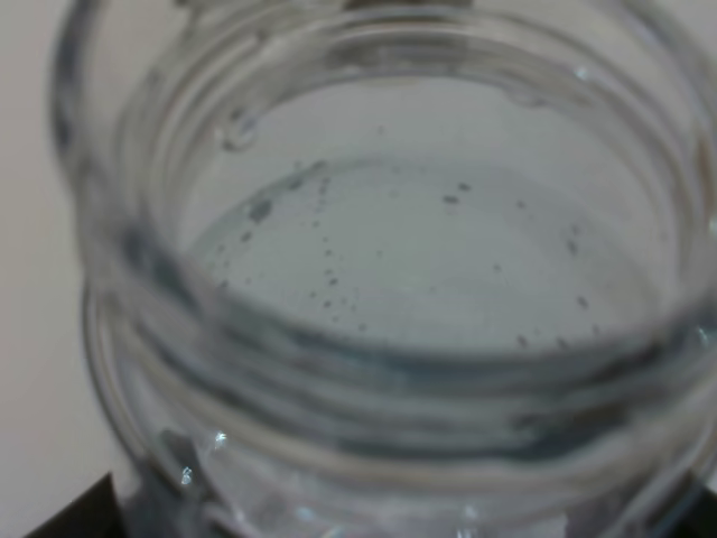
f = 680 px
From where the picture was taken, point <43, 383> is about 16.1 cm away.
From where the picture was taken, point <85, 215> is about 18.8 cm away.
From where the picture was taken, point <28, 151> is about 19.8 cm away.
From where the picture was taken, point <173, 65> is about 21.5 cm away.
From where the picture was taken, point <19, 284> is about 17.5 cm away.
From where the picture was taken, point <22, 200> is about 18.9 cm away.
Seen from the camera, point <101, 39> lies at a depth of 22.0 cm.
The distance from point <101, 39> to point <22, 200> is 6.3 cm.
